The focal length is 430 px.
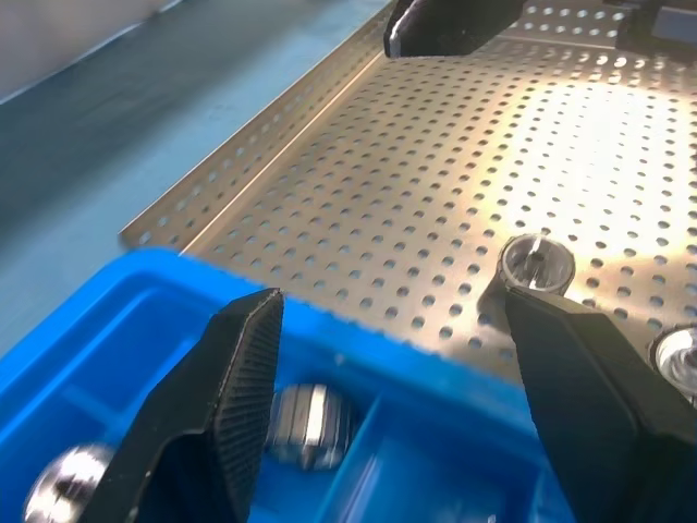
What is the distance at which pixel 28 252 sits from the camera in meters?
0.29

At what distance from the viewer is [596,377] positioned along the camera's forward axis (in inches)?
2.63

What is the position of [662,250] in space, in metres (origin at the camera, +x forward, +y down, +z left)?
(0.235, -0.009, -0.175)

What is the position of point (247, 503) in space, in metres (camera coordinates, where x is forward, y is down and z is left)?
(0.072, 0.041, 0.017)

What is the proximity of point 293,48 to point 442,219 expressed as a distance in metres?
0.31

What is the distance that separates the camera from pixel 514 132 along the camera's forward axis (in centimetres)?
32.5

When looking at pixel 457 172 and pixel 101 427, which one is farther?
pixel 457 172

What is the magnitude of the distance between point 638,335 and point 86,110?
494mm

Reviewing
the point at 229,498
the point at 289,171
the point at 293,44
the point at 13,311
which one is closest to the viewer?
the point at 229,498

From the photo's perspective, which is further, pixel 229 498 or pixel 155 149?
pixel 155 149

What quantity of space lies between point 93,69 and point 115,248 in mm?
327

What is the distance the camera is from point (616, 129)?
1.025ft

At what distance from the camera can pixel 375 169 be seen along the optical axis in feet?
1.03

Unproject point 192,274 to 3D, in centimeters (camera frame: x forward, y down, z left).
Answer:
(18.8, 0.4, 6.9)

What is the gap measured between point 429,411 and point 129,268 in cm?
14.0

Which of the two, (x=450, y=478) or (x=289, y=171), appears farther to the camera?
(x=289, y=171)

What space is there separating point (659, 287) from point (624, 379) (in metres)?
0.20

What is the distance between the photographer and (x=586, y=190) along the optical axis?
0.903 ft

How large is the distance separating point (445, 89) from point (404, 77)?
4.6cm

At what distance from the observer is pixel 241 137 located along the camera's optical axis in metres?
0.30

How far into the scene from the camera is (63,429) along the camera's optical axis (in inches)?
6.64

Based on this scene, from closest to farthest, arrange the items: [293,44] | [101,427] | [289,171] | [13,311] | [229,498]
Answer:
1. [229,498]
2. [101,427]
3. [13,311]
4. [289,171]
5. [293,44]

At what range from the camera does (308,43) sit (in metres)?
0.47
